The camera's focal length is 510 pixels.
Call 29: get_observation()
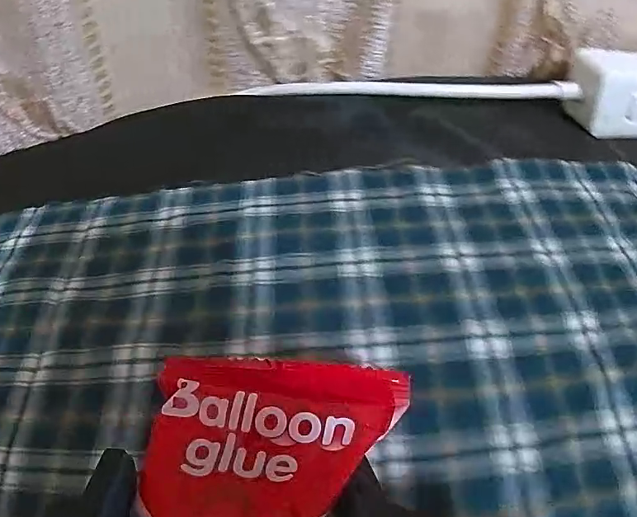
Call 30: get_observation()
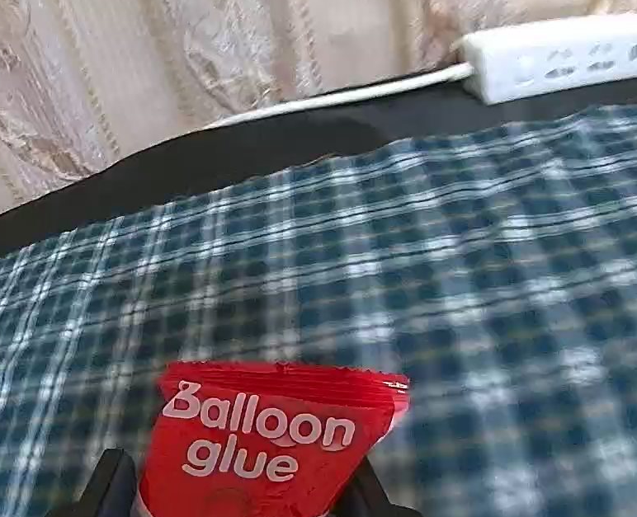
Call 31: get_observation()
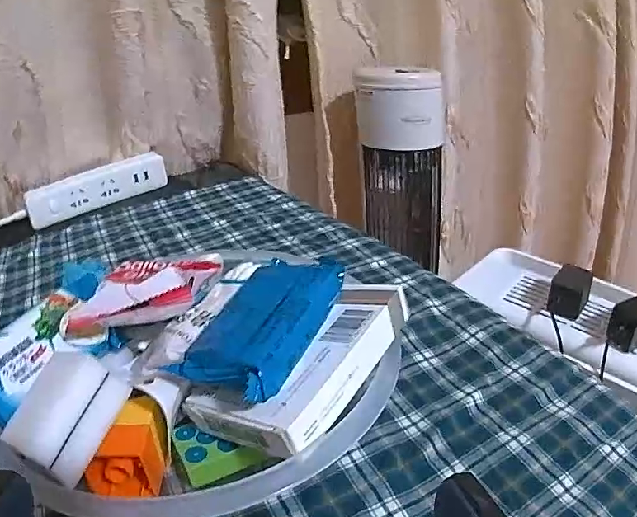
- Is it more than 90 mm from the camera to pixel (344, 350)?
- Yes.
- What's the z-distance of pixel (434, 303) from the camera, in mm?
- Roughly 341 mm.
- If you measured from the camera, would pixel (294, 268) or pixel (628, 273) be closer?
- Pixel (294, 268).
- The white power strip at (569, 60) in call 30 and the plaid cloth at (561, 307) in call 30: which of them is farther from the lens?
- The white power strip.
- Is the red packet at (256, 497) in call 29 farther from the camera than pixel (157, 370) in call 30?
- No.
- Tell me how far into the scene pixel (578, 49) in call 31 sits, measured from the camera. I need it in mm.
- Roughly 836 mm.
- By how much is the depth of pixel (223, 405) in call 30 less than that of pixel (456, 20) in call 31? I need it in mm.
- 552 mm.
